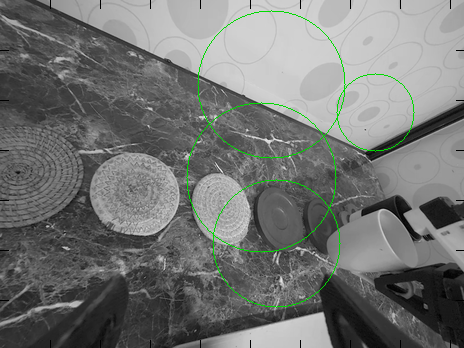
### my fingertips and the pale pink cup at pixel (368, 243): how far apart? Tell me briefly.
My estimate: 293 mm.

